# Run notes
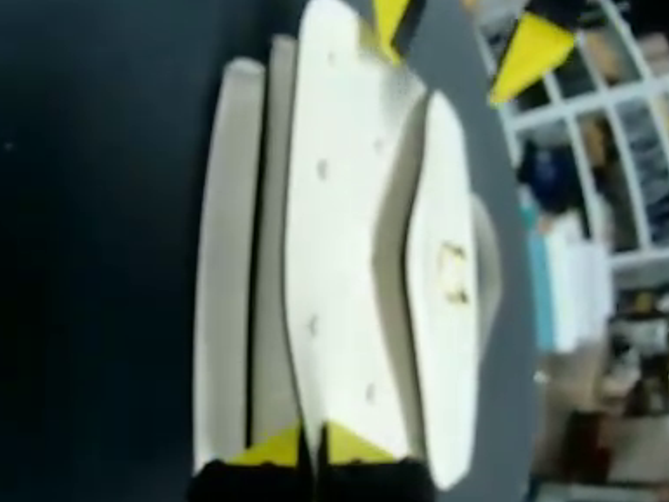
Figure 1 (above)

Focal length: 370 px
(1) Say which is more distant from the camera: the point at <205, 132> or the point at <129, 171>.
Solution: the point at <205, 132>
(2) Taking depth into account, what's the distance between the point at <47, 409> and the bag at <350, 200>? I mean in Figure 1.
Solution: around 12.4 cm
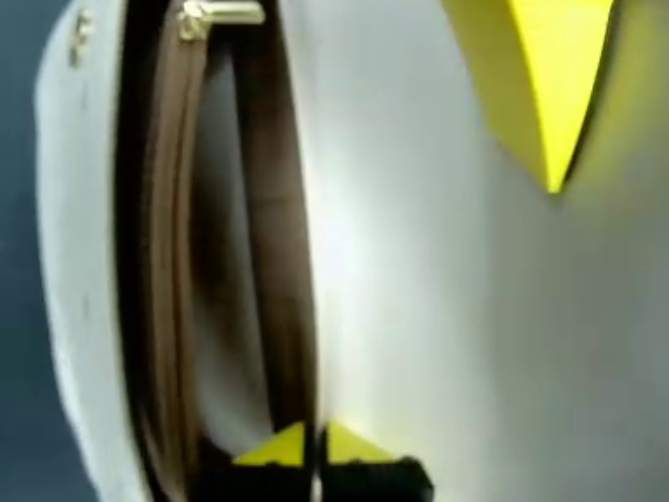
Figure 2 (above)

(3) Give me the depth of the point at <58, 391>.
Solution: around 15.0 cm
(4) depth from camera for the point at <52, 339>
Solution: around 15.2 cm
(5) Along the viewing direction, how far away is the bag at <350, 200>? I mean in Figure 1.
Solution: around 12.5 cm
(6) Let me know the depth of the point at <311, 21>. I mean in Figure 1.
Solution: around 12.4 cm
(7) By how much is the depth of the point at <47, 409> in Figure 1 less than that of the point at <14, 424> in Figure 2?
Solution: 5.1 cm
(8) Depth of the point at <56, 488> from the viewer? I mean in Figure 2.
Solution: around 14.0 cm
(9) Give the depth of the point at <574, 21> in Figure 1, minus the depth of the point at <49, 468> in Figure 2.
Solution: -4.2 cm
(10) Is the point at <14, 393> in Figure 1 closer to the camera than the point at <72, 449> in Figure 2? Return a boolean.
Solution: true
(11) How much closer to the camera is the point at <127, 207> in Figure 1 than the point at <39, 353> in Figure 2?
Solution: 3.0 cm
